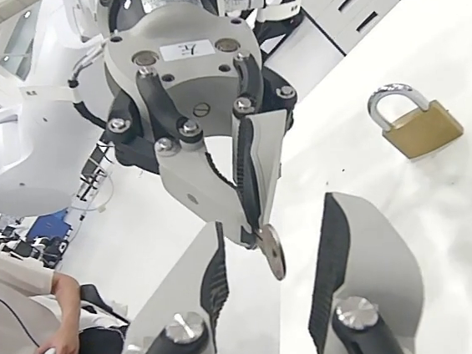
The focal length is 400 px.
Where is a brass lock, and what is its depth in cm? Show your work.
Pixel: (427, 129)
Endpoints: (389, 141), (430, 101)
Size in pixels = sqrt((430 - 389)^2 + (141 - 101)^2) = 57 px
Physical size: about 3.8 cm
Distance from the camera = focal length * physical size / size in pixels = 400 * 3.8 / 57 = 26.7 cm
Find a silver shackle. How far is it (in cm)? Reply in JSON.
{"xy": [382, 93], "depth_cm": 26.6}
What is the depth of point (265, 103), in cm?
18.0
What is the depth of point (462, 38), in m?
0.321
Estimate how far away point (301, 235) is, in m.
0.380
